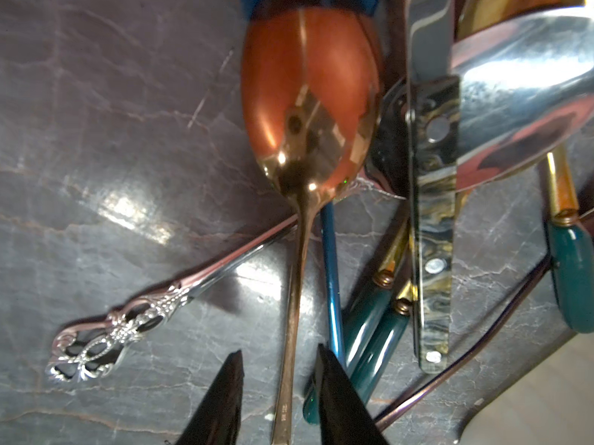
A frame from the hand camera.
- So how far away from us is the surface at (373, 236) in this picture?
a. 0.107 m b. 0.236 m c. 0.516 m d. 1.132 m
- a.
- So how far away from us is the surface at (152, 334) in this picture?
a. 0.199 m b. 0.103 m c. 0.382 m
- b.
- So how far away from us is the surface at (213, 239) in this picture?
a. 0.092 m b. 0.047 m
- a.
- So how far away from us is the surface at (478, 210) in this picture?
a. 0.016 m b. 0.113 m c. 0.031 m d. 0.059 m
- b.
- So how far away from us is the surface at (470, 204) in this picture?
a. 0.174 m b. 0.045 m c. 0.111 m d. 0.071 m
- c.
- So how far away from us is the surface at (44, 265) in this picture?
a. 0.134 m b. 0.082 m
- b.
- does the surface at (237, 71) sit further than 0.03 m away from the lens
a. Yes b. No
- a.
